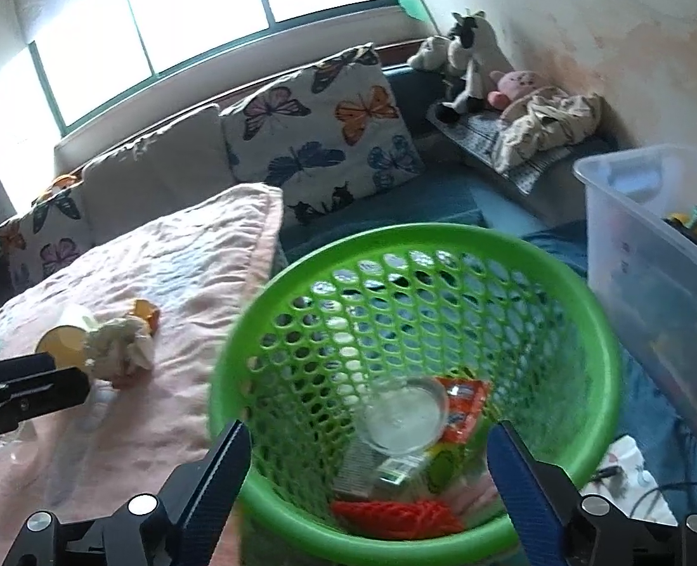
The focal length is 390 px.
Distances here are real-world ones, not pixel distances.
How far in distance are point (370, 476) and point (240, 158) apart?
1.079 meters

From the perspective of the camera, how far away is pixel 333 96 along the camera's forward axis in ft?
3.711

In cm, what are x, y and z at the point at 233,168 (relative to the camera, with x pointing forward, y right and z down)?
(118.9, -37.1, -37.2)

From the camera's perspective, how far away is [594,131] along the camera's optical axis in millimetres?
744

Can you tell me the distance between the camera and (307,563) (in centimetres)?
22.5

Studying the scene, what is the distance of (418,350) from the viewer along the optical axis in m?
0.401

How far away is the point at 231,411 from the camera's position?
9.27 inches

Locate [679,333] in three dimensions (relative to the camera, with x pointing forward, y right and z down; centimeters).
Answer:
(36.9, 42.7, 5.2)

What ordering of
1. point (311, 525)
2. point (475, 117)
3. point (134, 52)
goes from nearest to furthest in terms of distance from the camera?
point (311, 525) < point (475, 117) < point (134, 52)

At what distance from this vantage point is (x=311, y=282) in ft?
1.095

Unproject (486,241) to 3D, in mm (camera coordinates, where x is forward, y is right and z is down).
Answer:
(306, 112, -35)

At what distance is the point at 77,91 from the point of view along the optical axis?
1.678 meters

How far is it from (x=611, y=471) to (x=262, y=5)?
7.554 feet

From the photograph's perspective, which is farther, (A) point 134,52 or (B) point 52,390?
(A) point 134,52

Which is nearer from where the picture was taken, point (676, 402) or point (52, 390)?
point (52, 390)

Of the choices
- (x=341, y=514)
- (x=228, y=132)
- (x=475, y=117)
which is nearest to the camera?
(x=341, y=514)

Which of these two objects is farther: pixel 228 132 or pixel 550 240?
pixel 228 132

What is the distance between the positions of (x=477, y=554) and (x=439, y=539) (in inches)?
0.77

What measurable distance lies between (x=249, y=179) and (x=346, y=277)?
0.945m

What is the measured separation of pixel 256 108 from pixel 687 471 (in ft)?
4.410

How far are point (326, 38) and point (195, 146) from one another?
1.030 m

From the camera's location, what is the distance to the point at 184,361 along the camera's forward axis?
0.951ft

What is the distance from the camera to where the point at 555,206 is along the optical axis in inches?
31.08
